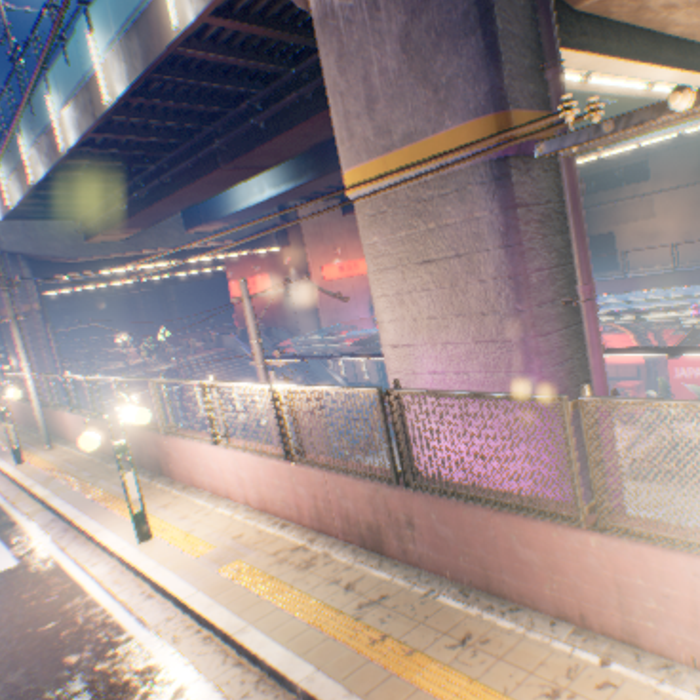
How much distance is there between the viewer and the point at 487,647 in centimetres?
551

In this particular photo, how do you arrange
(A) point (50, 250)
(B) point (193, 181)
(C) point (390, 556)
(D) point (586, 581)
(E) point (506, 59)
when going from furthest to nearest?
(A) point (50, 250) → (B) point (193, 181) → (C) point (390, 556) → (E) point (506, 59) → (D) point (586, 581)

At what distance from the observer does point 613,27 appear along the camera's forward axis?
984 centimetres

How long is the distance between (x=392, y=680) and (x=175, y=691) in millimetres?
2417

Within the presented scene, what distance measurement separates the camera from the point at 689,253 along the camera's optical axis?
44518mm

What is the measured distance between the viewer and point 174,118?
20.0 metres

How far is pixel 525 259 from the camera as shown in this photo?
714 cm

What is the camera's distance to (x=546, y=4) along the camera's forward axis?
22.6 feet

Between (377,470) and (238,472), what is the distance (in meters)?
3.55

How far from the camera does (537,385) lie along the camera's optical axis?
732 cm

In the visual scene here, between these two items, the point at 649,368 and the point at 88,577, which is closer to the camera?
the point at 88,577

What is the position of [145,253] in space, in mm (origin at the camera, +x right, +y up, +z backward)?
(-11622, 5612, -37390)

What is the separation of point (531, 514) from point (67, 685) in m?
5.40

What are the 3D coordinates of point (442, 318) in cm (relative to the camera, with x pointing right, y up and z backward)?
(131, 43, -827)

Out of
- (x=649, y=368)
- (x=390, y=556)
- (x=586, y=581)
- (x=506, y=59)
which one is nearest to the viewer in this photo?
(x=586, y=581)

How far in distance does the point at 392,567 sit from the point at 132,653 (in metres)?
3.12

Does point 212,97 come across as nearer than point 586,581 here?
No

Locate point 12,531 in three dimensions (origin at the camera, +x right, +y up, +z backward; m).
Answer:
(-6.65, -3.65, -13.24)

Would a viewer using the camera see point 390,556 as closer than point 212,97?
Yes

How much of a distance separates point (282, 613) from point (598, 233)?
50551mm

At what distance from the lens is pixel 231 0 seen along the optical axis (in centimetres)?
1300

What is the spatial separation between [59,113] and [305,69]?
10.2m

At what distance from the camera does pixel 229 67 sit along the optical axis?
16.4 m
